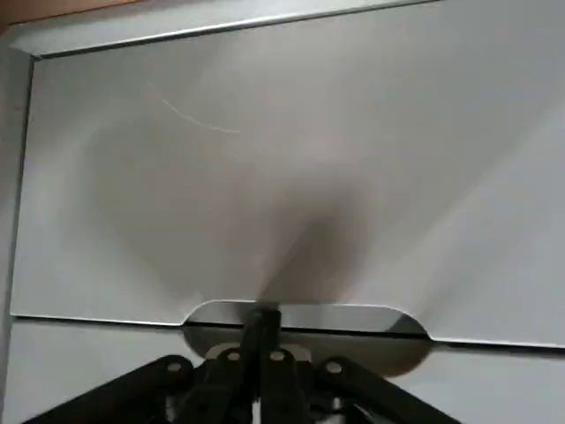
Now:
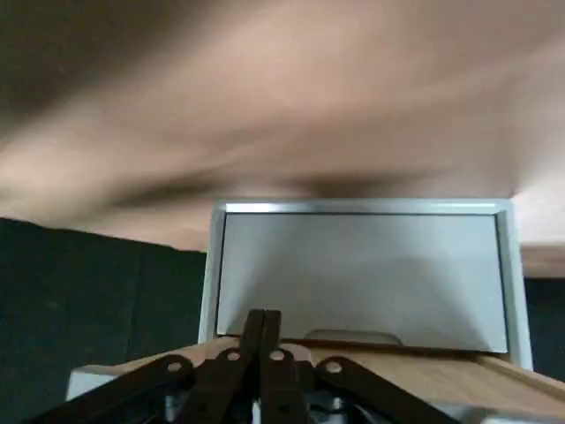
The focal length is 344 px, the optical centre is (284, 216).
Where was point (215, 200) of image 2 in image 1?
[6, 31]
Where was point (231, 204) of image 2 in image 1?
[38, 37]
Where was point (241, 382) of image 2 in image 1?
on the gripper
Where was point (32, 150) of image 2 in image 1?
out of view
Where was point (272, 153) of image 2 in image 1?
out of view
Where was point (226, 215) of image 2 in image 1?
[34, 61]
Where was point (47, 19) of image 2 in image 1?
out of view
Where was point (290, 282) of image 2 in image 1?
[157, 194]
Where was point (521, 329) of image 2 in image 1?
out of view
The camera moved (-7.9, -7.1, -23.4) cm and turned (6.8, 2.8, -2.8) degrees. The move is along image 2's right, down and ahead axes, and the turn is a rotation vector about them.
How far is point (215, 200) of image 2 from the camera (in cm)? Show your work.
Match in image 1: (6, 31)
Lens distortion: small
With the camera's turn undone = (6, 31) rotated by (-6.8, -2.8, 2.8) degrees = (3, 61)
Shift in x = 3 - 215 = -212 px
Pixels from centre = 3 - 284 = -281 px
Depth = (focal length * move right - pixels from centre * move ahead) / shift = (344 * (-7.9) - (-281) * (-23.4)) / (-212) = (-2717.6 - 6575.4) / (-212) = -9293 / (-212) = 43.8 cm
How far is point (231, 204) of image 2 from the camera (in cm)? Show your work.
Match in image 1: (38, 37)
Lens distortion: small
With the camera's turn undone = (38, 37) rotated by (-6.8, -2.8, 2.8) degrees = (34, 69)
Shift in x = 34 - 231 = -197 px
Pixels from centre = 34 - 284 = -250 px
Depth = (focal length * move right - pixels from centre * move ahead) / shift = (344 * (-7.9) - (-250) * (-23.4)) / (-197) = (-2717.6 - 5850) / (-197) = -8567.6 / (-197) = 43.5 cm
